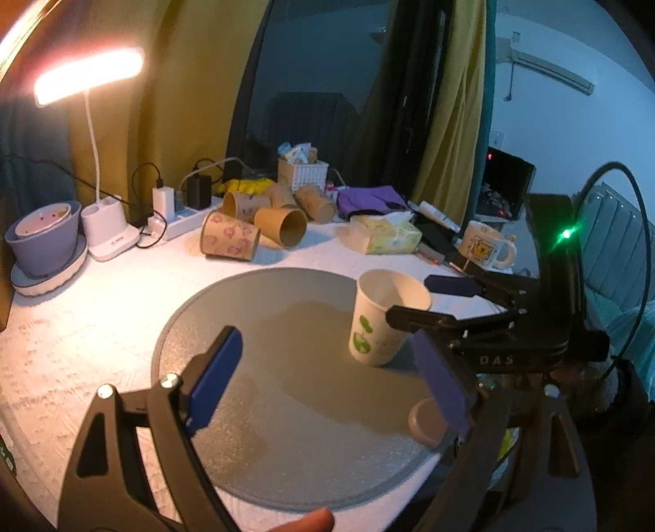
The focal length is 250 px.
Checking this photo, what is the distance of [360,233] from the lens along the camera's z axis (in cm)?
46.3

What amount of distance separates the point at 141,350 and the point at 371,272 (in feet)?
0.825

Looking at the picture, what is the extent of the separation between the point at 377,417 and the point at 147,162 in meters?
0.504

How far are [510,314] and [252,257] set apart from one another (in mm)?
342

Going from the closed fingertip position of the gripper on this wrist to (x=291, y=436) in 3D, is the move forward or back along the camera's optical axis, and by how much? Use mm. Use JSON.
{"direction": "forward", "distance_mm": 37}

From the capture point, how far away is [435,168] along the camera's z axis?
1035 millimetres

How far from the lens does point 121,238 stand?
12.94 inches

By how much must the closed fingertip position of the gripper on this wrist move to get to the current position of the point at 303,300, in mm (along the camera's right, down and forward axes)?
(-29, 11, 188)

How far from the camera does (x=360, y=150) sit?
1.090 metres

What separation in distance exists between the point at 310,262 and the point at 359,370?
0.687 ft

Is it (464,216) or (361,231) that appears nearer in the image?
(361,231)

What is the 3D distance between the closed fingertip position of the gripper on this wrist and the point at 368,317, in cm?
9.0

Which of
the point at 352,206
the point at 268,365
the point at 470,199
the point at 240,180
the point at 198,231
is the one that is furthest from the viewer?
the point at 470,199

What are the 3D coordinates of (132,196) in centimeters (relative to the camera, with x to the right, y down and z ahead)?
(-36.5, -12.9, 35.4)

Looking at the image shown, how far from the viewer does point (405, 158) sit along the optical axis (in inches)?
42.69

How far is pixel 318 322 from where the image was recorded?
0.289 m

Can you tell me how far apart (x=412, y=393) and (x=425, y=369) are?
5.95 inches

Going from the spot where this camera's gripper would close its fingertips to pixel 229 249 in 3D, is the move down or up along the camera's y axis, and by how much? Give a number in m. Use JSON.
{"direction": "up", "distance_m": 0.058}

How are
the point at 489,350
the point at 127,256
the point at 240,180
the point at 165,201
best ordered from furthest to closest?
the point at 240,180, the point at 165,201, the point at 127,256, the point at 489,350

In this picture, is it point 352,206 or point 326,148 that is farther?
point 326,148

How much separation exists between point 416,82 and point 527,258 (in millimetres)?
1633

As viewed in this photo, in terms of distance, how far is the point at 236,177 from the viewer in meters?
0.552

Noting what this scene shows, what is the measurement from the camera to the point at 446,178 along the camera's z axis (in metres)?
1.033

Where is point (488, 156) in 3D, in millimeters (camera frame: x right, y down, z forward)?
(1224, -823, 1483)

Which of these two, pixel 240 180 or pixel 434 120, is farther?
pixel 434 120

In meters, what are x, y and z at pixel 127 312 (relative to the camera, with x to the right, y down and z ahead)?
(-0.240, 0.057, 0.228)

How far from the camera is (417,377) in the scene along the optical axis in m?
0.237
